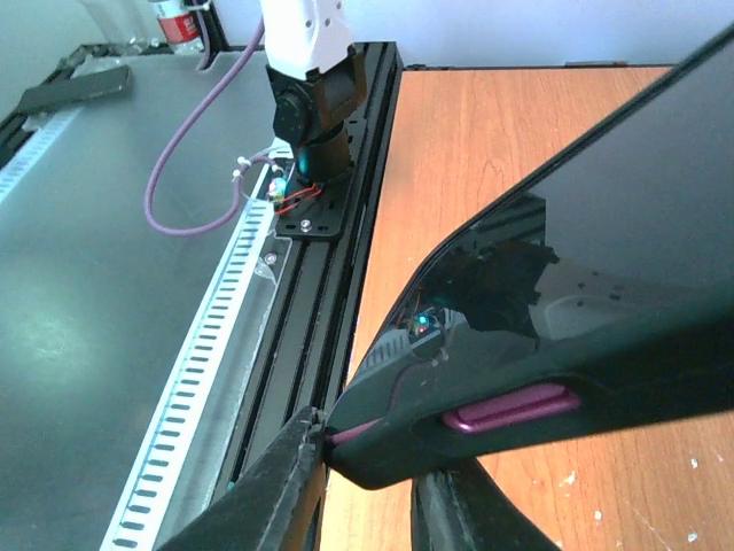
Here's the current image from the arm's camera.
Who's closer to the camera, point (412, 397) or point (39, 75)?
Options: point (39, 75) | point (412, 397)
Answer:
point (412, 397)
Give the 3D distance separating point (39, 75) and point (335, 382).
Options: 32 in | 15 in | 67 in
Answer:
32 in
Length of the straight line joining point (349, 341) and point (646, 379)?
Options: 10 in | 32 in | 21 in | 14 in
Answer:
14 in
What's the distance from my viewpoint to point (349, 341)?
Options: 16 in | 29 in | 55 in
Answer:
16 in
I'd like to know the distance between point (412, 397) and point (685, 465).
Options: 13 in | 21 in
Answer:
13 in
